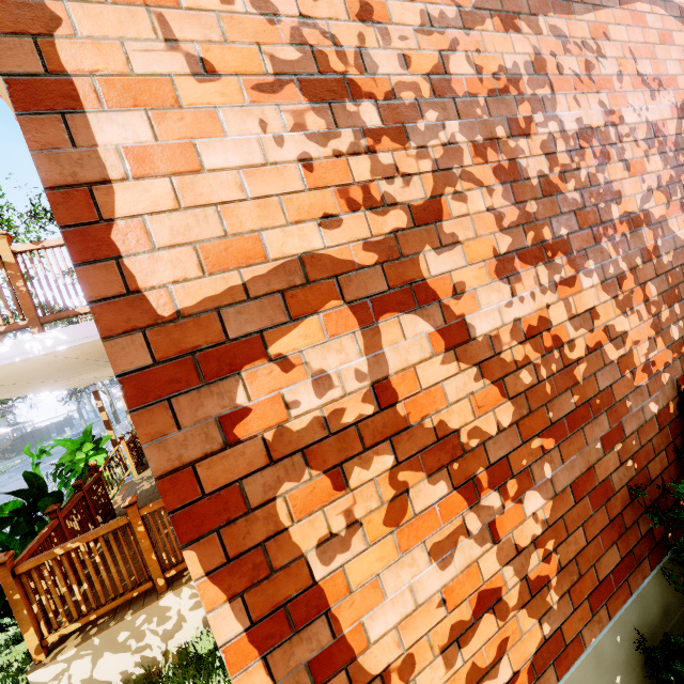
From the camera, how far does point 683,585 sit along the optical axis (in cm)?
206

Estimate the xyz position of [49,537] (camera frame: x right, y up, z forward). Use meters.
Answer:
(-3.56, -2.37, 4.16)

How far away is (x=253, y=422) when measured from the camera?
1291 mm

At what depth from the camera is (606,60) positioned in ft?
8.09

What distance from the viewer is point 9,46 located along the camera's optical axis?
108 centimetres

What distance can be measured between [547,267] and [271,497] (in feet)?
6.41

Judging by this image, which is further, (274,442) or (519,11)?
(519,11)

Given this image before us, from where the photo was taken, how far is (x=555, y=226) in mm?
2092

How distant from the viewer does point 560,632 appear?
1.85m

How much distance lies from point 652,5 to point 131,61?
406cm

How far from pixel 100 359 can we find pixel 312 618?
5540 mm

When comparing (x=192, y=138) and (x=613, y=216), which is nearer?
(x=192, y=138)

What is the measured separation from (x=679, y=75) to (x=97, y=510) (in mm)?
9143

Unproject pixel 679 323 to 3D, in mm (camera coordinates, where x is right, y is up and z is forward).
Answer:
(2557, 142, 2594)

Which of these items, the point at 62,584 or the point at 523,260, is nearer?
the point at 523,260

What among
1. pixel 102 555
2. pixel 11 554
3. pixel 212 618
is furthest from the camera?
pixel 102 555

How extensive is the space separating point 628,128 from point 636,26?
937mm

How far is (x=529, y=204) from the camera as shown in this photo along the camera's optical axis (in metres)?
2.01

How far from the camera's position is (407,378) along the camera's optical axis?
1.58 metres

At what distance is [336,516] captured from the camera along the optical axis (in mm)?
1393

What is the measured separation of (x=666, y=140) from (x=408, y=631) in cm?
387

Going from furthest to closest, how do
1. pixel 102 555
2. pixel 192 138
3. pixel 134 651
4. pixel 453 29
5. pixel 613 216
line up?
pixel 102 555
pixel 134 651
pixel 613 216
pixel 453 29
pixel 192 138

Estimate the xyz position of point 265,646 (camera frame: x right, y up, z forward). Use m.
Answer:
(-0.28, -1.11, 1.25)
